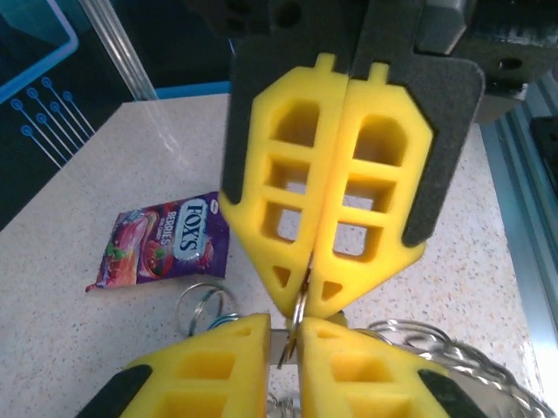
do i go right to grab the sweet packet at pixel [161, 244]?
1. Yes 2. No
2
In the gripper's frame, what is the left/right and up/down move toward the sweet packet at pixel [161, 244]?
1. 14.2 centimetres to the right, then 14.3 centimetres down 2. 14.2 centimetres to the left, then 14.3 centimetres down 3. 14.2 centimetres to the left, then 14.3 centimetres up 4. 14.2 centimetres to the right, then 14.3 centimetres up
2
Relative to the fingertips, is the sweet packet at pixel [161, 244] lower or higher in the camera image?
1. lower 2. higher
2
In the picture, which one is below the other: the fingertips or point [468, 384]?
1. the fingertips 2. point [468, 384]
2
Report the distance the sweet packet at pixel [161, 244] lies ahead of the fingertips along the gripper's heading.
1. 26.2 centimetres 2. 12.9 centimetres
1
